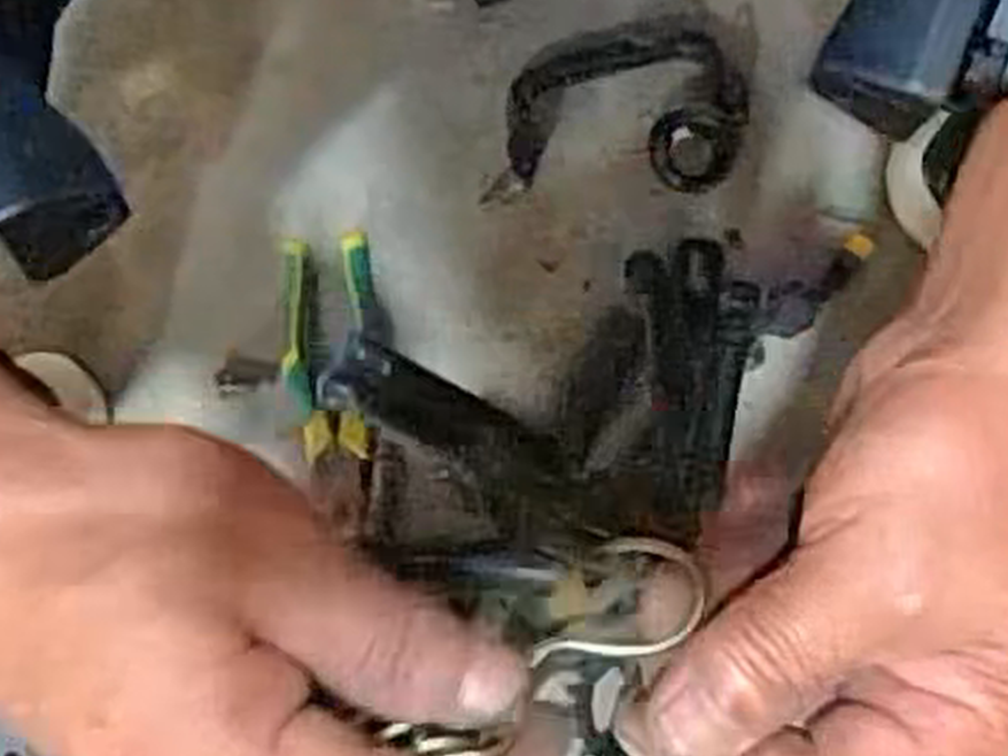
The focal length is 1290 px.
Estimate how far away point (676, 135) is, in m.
0.803
